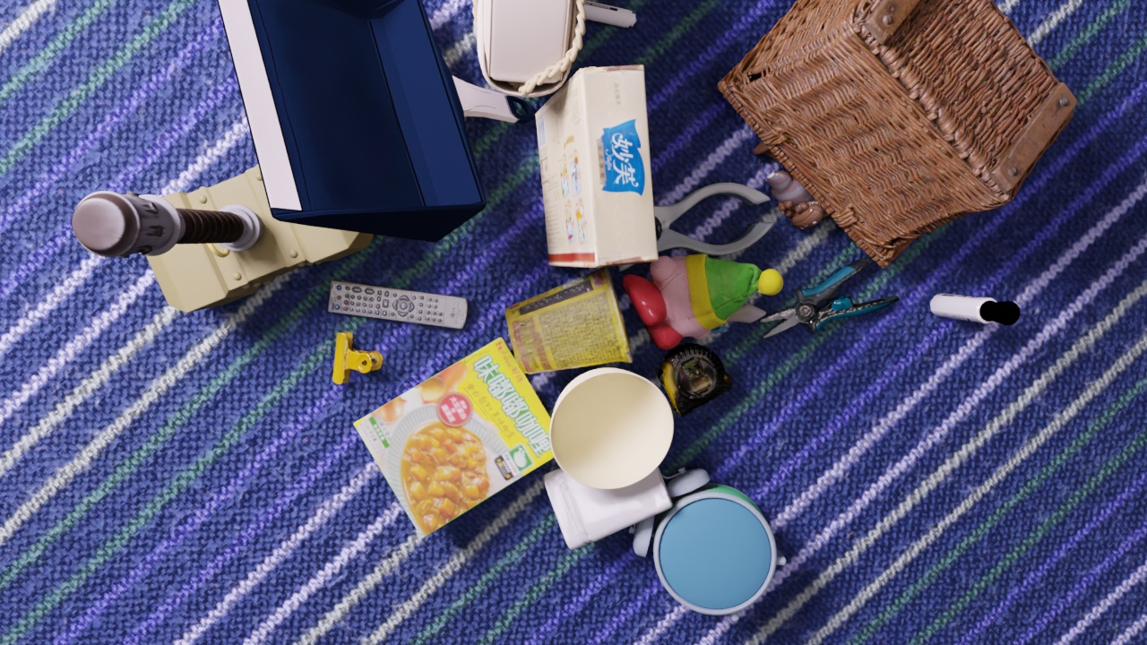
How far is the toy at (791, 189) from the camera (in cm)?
82.7
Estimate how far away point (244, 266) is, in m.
0.595
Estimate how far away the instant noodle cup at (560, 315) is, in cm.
79.7
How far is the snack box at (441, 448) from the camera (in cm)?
81.4
